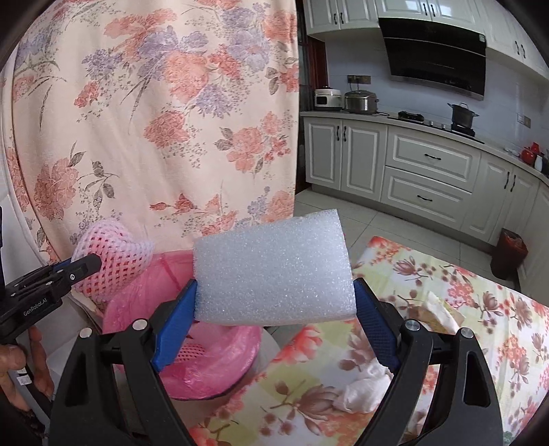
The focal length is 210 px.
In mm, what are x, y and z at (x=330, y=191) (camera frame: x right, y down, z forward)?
(519, -335, 1943)

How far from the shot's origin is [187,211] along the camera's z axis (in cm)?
41.5

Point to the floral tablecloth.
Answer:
[480,309]

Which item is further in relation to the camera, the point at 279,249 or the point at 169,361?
the point at 279,249

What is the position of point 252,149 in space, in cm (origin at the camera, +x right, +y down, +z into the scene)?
(-5.8, -19.0, 49.2)

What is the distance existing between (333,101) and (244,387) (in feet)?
6.732

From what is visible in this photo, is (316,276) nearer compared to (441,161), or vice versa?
(316,276)

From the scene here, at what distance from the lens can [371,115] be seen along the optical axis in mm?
1418

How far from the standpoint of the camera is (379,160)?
144.5 cm

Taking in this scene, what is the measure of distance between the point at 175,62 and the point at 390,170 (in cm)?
157.8

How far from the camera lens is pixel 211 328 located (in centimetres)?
32.9

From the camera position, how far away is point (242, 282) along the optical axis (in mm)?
105

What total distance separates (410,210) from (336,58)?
1711 millimetres

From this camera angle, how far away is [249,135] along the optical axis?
1.546 ft

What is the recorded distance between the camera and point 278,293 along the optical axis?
0.099 metres

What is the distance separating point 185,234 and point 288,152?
14.22 inches

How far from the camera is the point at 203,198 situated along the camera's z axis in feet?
1.388

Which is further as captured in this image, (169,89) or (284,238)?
(169,89)

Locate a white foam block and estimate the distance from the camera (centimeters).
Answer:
[275,271], 10.3 centimeters
